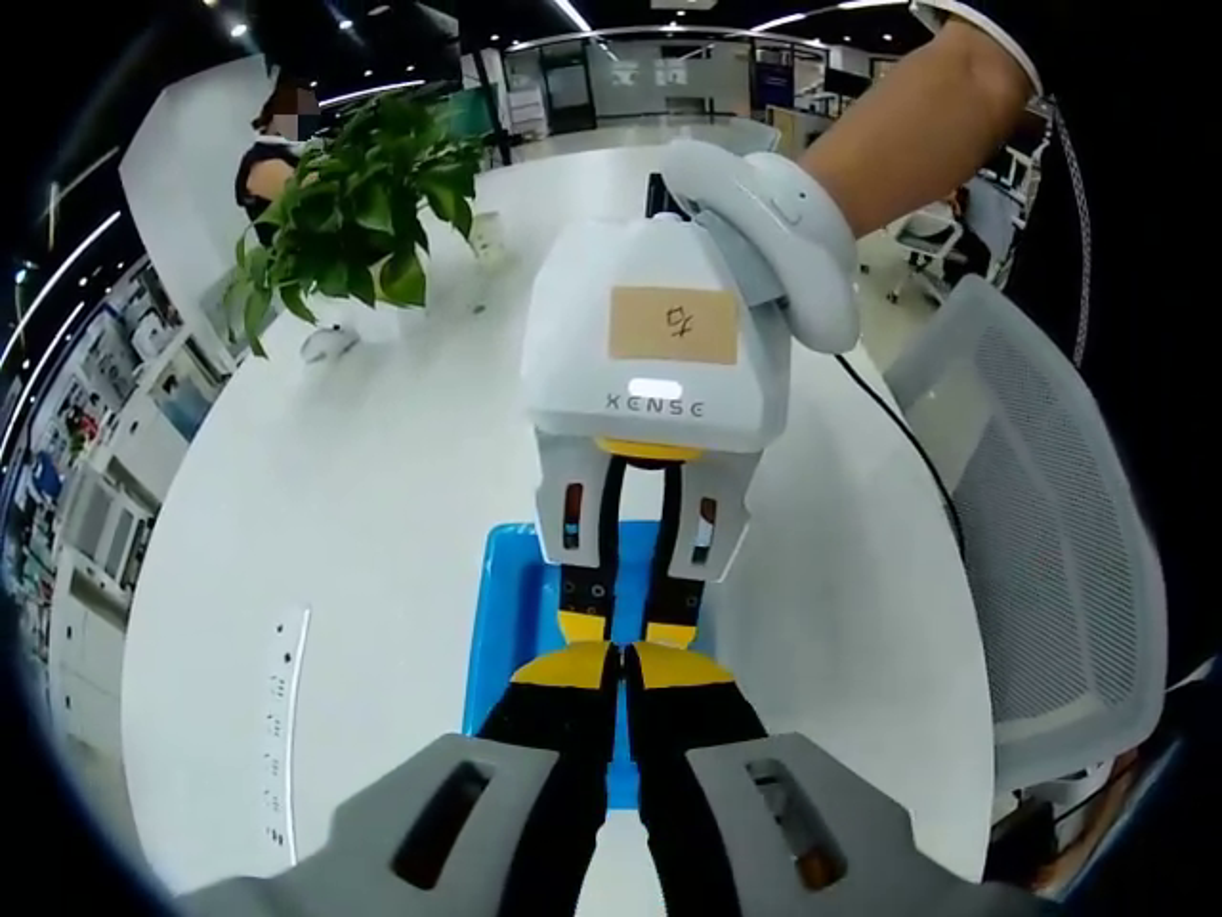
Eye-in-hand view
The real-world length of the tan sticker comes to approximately 0.026 meters.
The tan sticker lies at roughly 0.080 meters from the camera.
